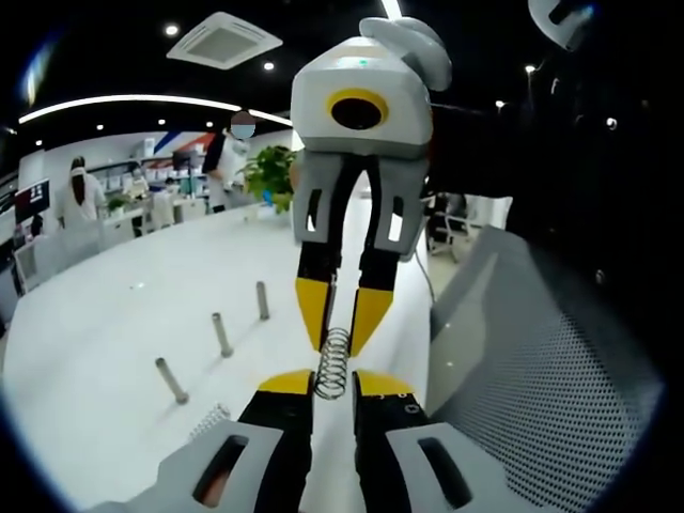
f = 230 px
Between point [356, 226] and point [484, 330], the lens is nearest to point [484, 330].
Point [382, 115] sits 87 mm from the camera.
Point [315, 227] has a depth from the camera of 135 mm.
